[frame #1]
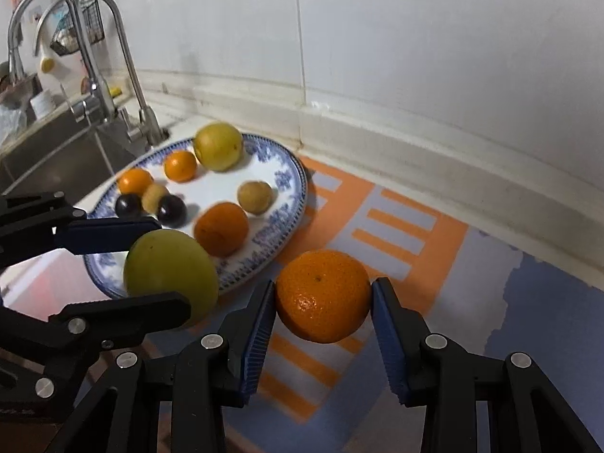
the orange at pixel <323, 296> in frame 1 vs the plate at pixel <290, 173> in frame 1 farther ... plate
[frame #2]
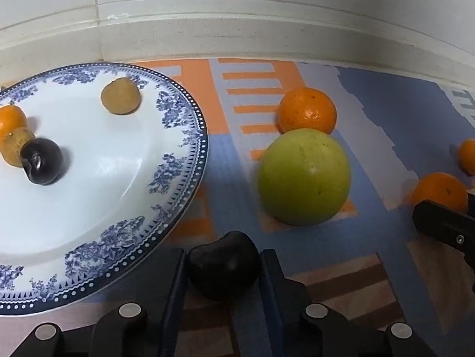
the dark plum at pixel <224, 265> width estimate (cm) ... 3
